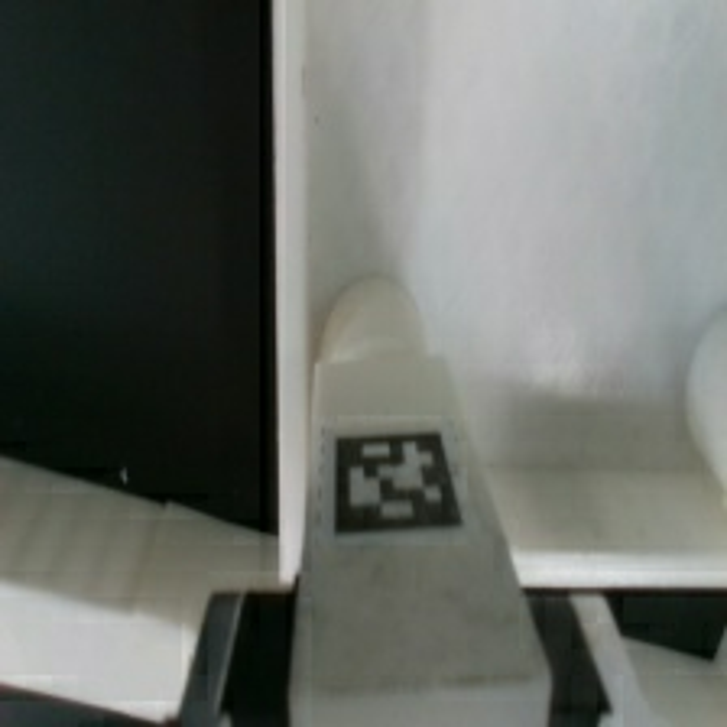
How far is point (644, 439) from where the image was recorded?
16.4cm

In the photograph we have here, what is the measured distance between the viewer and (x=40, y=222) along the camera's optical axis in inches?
5.50

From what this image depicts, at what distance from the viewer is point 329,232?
0.143 meters

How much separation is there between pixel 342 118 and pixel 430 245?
0.032 meters

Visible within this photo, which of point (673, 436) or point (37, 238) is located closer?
point (37, 238)

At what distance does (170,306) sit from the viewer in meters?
0.147

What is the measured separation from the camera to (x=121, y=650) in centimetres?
13.9

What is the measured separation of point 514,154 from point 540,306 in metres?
0.028

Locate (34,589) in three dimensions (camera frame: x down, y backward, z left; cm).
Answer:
(3.4, -13.3, 8.7)

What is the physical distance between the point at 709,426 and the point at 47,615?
7.57 inches

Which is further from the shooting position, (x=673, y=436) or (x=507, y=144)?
(x=673, y=436)

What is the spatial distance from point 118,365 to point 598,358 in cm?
14.3

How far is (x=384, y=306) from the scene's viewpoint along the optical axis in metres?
0.136

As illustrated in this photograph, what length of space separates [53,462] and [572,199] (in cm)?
16.0

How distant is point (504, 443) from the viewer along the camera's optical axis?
16.2cm

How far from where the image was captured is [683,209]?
146 mm

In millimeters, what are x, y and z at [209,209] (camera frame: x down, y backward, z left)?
(-23, -141, 44)

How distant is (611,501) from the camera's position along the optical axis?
6.24 inches

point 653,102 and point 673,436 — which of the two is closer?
point 653,102

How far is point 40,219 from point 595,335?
0.521ft

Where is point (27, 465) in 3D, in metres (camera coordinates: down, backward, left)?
(0.018, -0.153, 0.102)
